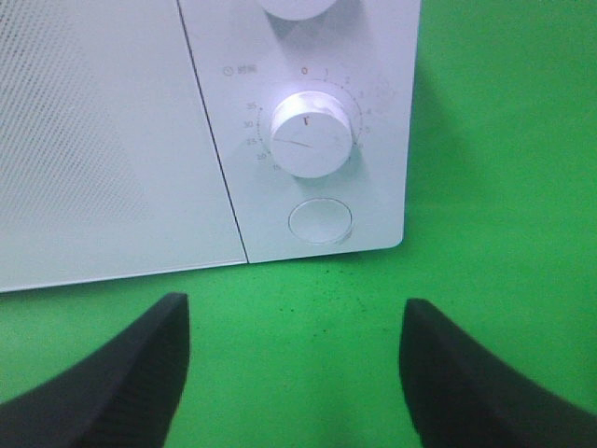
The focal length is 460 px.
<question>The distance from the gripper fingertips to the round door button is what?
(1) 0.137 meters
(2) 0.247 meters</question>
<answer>1</answer>
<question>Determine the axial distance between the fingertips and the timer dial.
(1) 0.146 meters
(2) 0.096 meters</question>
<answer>2</answer>
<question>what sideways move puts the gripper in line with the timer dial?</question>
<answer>Right 0.008 meters.</answer>
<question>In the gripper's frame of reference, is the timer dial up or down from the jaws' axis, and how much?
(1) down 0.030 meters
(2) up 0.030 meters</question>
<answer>2</answer>
